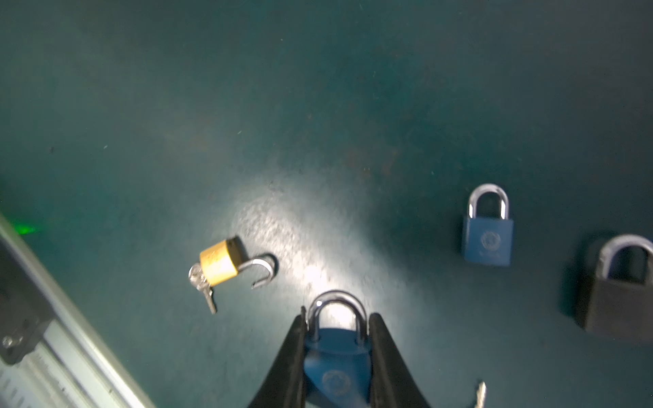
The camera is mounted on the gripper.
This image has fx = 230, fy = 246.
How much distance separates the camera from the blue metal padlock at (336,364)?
0.074m
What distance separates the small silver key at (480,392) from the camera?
0.144m
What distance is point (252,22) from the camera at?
0.157m
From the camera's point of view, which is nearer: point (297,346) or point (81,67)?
Point (297,346)
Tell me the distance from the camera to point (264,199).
0.164m
